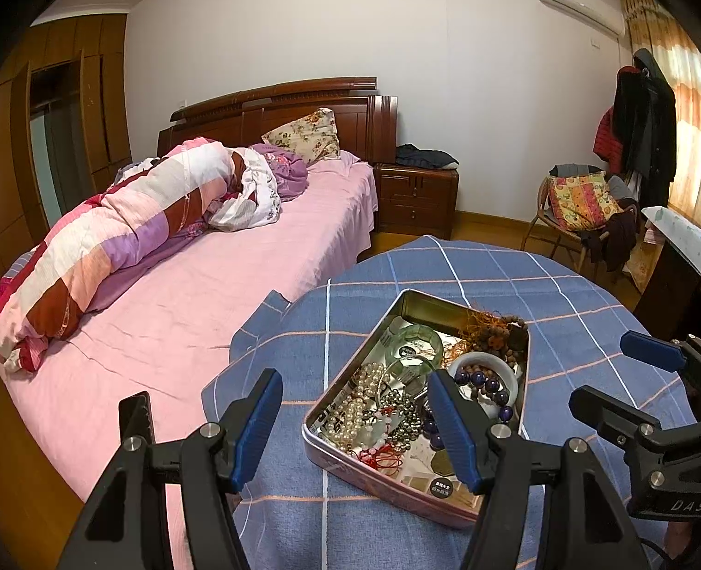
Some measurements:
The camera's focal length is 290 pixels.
**Given the pink metal tin seen at column 388, row 485 and the wooden nightstand seen at column 415, row 198, return the one farther from the camera. Reply in plain English.**
Of the pink metal tin seen at column 388, row 485 and the wooden nightstand seen at column 415, row 198, the camera is farther from the wooden nightstand.

**What depth would a depth sensor at the camera report for the blue checked cloth seen at column 558, row 305 (cm)? No need to be exact. Reply in plain English.**
Seen from the camera, the blue checked cloth seen at column 558, row 305 lies at a depth of 34 centimeters.

**does the pink sheet seen at column 203, row 296 sit closer to the lens than the spot at column 547, row 232 does
(yes/no)**
yes

**Can you tell if the spot at column 300, row 397 is more than 53 centimeters away from the camera? (yes/no)**
no

**Please tell me whether the spot at column 559, row 385 or the spot at column 430, row 491 is farther from the camera. Reply in plain English.**
Between the spot at column 559, row 385 and the spot at column 430, row 491, the greater distance from the camera belongs to the spot at column 559, row 385.

**How far does the camera sit from the spot at column 149, row 407 (cm)? No need to be exact. Reply in plain English.**
The spot at column 149, row 407 appears at a camera distance of 35 centimeters.

**what's the gap in depth from the spot at column 435, row 480 to the spot at column 511, row 250
Use cm. No need to be exact. Reply in plain English.**
The camera's distance to the spot at column 511, row 250 is greater than its distance to the spot at column 435, row 480 by 30 centimeters.

